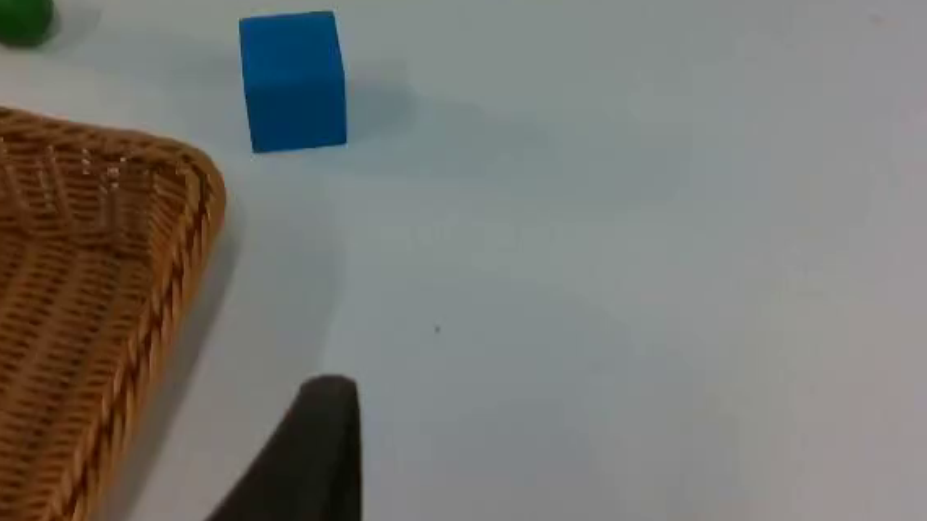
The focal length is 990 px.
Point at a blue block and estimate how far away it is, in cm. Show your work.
Position in the image: (290, 80)
Endpoints: (287, 13), (300, 149)
Apparent size = √((300 − 287)² + (149 − 13)²) = 137 px
Physical size ≈ 7.0 cm
Distance from the camera = focal length × physical size / apparent size = 990 × 7.0 / 137 = 50.6 cm
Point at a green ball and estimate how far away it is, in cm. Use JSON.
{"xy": [10, 4], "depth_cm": 52.8}
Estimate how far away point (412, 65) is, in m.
0.56
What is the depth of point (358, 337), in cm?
44.3
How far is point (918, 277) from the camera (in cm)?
47.1
